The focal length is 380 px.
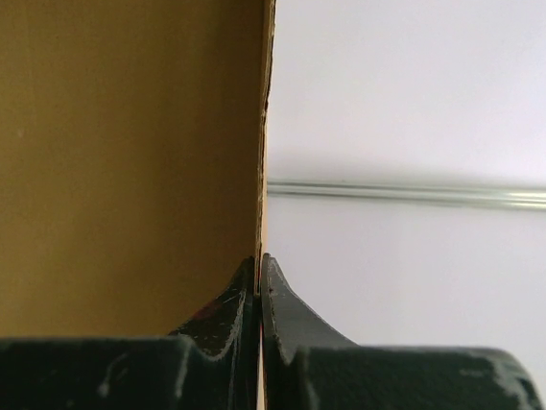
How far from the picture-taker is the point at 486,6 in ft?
1.702

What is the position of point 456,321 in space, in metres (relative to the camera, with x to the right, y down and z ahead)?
(0.300, 0.190, 0.613)

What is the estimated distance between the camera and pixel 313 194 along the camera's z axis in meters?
0.841

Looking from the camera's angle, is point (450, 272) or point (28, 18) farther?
point (450, 272)

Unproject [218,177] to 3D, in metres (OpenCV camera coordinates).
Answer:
(-0.023, -0.012, 0.160)

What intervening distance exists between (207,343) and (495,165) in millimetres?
788

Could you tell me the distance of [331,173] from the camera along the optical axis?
32.15 inches

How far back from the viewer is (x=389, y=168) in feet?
2.545

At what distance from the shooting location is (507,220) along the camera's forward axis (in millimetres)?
732

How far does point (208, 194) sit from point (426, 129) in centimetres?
62.2

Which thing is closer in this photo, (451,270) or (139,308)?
(139,308)

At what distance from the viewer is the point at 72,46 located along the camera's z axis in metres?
0.154

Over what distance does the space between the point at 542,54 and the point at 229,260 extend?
61.3 centimetres

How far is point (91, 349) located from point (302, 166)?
31.32 inches

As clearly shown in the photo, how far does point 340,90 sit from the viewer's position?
0.661 meters

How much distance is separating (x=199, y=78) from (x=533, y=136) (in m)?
0.698

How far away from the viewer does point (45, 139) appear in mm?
161

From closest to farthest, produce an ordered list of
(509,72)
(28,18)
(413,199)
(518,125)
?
1. (28,18)
2. (509,72)
3. (518,125)
4. (413,199)

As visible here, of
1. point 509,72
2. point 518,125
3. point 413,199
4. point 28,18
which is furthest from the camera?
point 413,199

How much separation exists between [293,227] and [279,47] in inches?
13.93

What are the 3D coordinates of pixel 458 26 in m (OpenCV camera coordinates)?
(0.267, -0.258, 0.546)

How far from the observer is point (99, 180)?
16.3 cm

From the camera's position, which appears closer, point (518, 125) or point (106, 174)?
point (106, 174)
